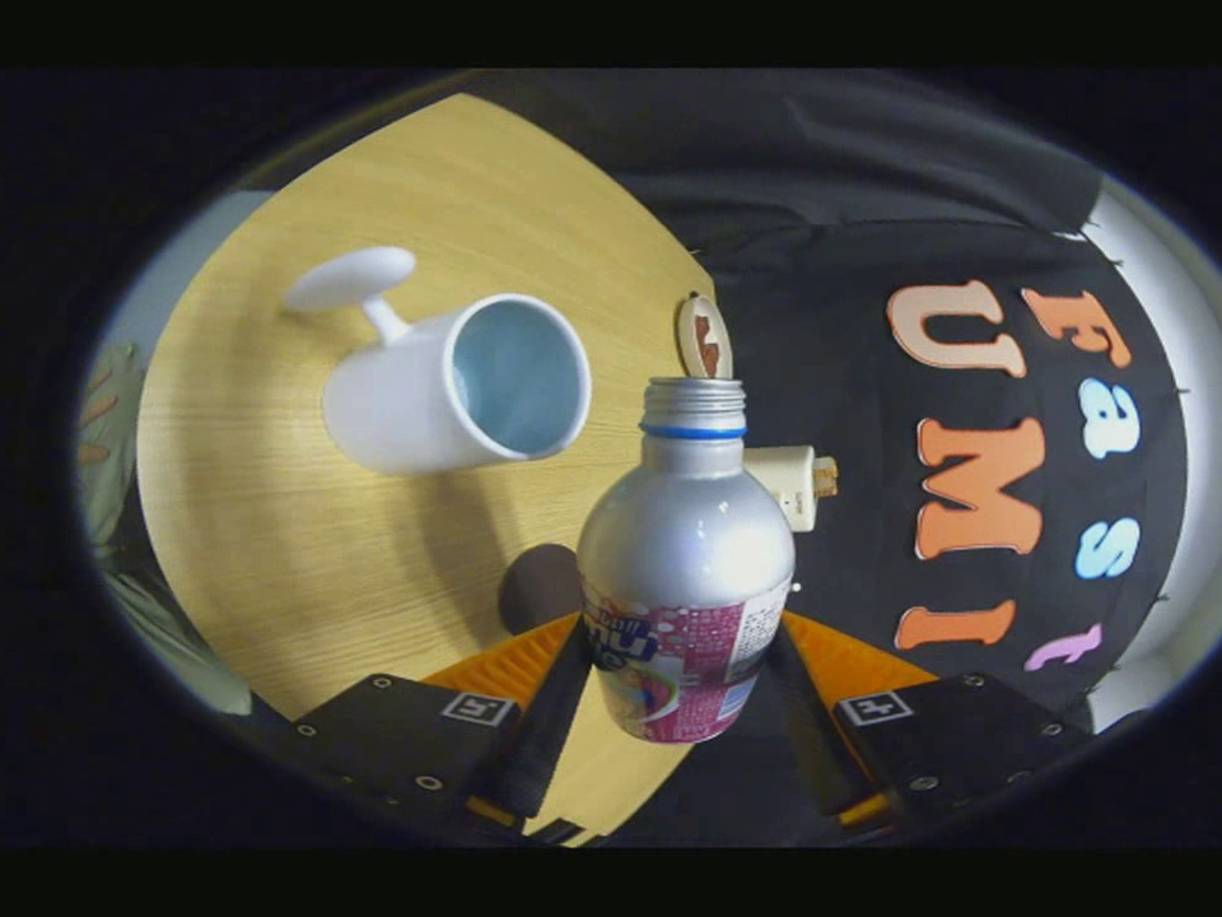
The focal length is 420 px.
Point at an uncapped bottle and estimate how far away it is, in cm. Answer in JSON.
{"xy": [685, 559], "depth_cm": 9.3}
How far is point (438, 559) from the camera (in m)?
0.194
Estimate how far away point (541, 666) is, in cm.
9.8
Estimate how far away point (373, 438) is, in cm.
12.8
